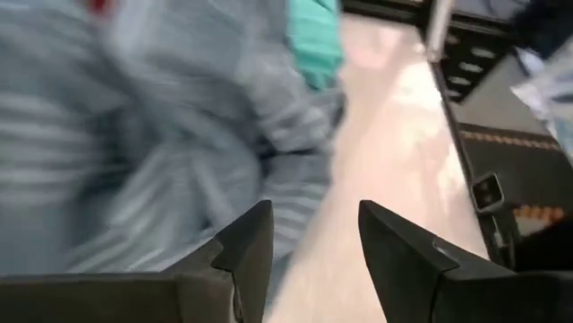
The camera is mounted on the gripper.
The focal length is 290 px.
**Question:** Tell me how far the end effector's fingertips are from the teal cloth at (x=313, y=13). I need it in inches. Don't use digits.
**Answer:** fourteen inches

